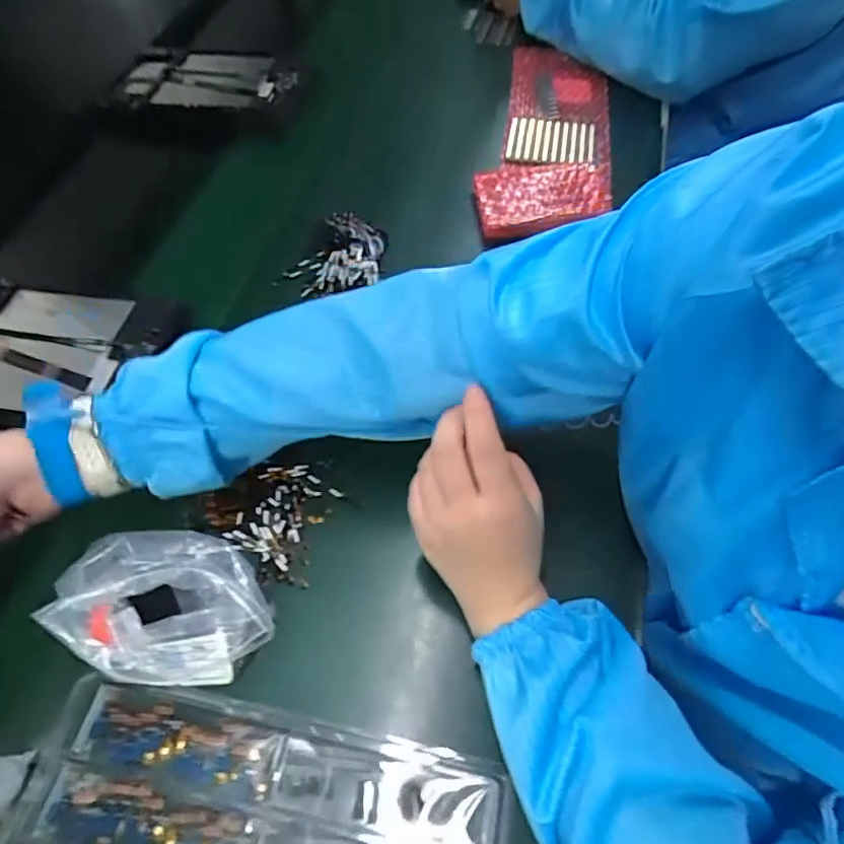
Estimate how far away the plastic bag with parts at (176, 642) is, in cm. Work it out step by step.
Edges: (31, 615), (272, 615)
Actual span ≈ 15.1 cm
Apparent span = 272 - 31 = 241 px
Focal length ≈ 560 px
Distance from the camera = focal length * actual span / apparent span = 560 * 15.1 / 241 = 35.1 cm
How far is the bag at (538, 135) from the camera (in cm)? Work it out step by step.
Edges: (528, 45), (528, 237)
Actual span ≈ 22.1 cm
Apparent span = 237 - 45 = 192 px
Distance from the camera = focal length * actual span / apparent span = 560 * 22.1 / 192 = 64.5 cm
